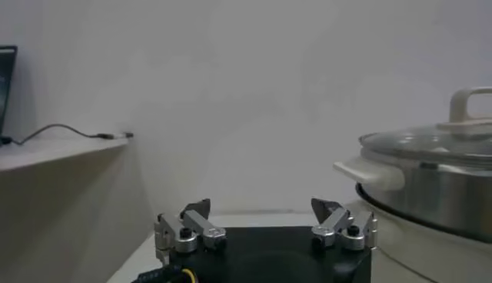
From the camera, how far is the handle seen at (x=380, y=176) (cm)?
25.5 centimeters
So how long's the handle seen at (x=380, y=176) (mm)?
81 millimeters
